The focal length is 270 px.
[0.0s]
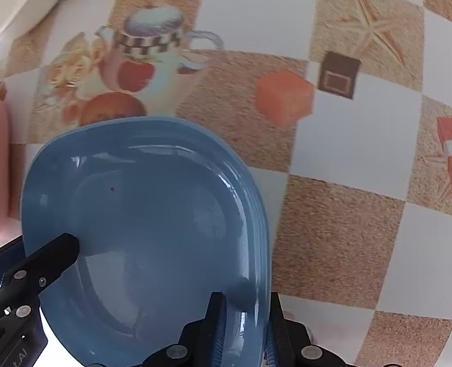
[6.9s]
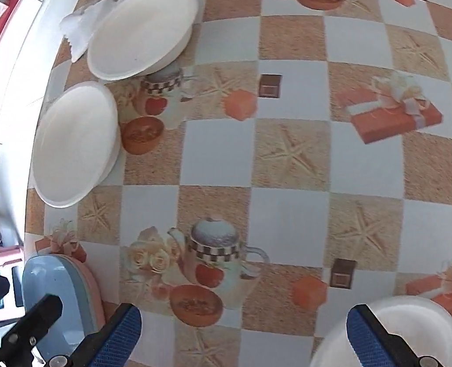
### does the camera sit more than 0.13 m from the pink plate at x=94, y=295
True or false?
True.

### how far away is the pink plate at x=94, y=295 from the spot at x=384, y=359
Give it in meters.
0.257

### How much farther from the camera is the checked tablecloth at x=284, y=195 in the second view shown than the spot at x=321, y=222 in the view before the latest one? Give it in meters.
0.091

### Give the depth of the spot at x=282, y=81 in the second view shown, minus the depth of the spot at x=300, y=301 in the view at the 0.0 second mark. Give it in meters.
0.102

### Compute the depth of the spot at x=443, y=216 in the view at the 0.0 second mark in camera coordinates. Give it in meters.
0.109

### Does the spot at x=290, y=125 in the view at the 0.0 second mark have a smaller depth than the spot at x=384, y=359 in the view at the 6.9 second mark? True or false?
False.

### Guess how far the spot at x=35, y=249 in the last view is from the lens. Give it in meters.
0.293

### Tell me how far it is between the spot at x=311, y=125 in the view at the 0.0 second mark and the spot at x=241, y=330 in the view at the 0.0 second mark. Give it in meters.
0.105

